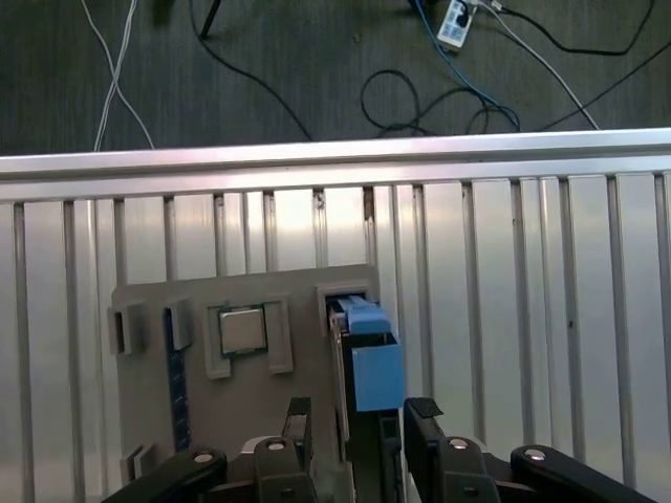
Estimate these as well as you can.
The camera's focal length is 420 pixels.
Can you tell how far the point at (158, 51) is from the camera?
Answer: 1.182 metres
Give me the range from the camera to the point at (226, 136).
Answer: 1.179 metres
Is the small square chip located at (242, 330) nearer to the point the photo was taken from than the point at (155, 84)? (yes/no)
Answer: Yes
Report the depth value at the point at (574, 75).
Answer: 1.210 metres
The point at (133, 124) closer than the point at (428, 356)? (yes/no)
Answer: No
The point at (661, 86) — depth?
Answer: 1.213 metres
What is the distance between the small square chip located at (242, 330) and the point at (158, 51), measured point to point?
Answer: 1.164 metres
